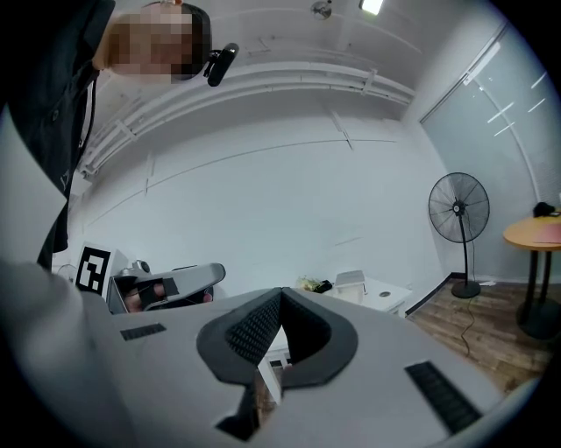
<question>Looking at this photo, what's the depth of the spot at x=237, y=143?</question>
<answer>1.28 m</answer>
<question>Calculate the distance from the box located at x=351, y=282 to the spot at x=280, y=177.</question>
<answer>1.05 m</answer>
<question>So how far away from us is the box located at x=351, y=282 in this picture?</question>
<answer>0.76 m</answer>
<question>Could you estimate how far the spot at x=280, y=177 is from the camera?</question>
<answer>1.22 m</answer>
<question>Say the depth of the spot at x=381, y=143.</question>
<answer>1.33 m</answer>
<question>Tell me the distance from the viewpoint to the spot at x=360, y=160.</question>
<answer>1.27 m</answer>
